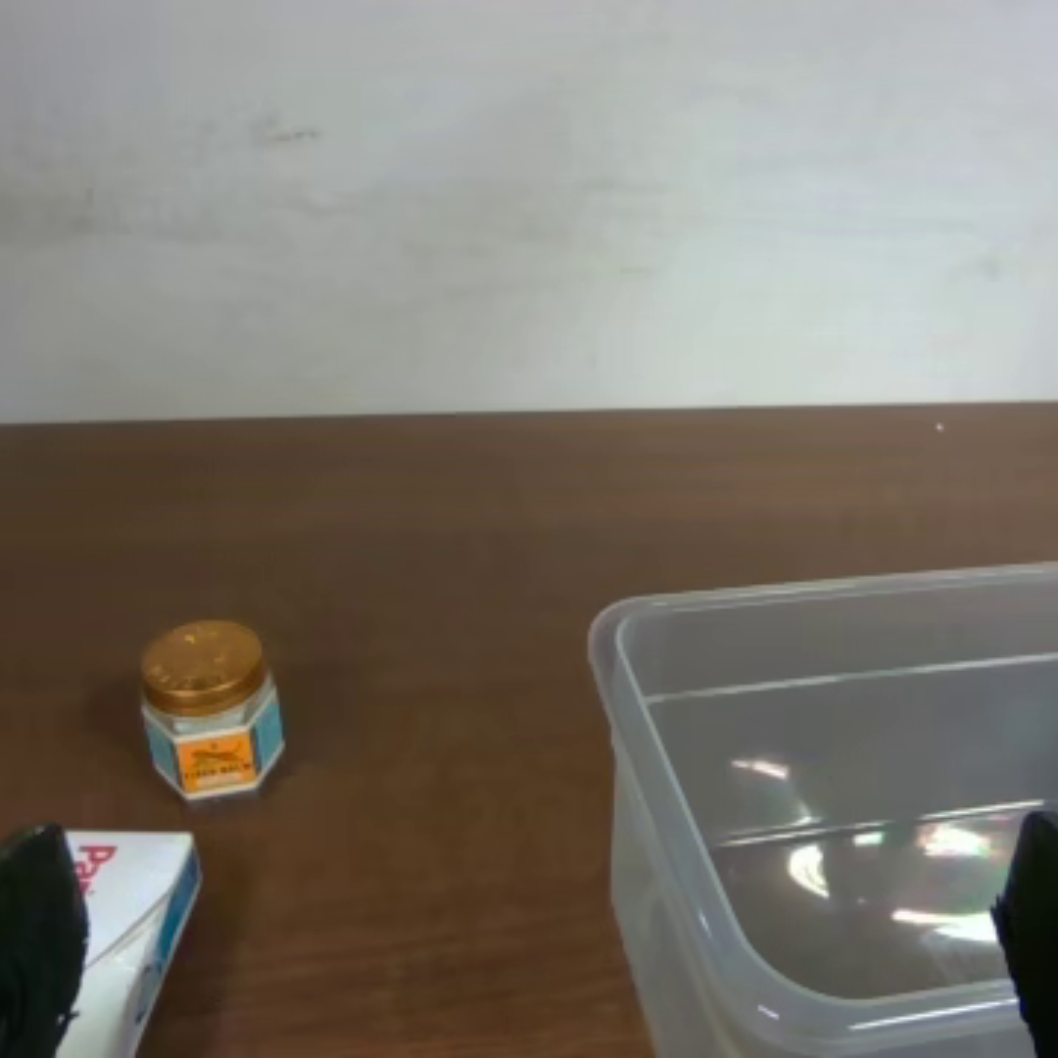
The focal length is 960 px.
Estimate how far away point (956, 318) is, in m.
0.651
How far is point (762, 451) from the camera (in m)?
0.595
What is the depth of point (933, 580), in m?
0.280
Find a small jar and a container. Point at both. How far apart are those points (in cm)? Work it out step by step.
Small jar: pixel (213, 706), depth ~ 30.5 cm
Container: pixel (853, 718), depth ~ 29.6 cm
Gap across the image ~ 20.2 cm
Depth gap = 30.5 - 29.6 = 0.9 cm
Total distance = sqrt(gap across the image**2 + depth gap**2) = sqrt(20.2**2 + 0.9**2) = 20.2 cm
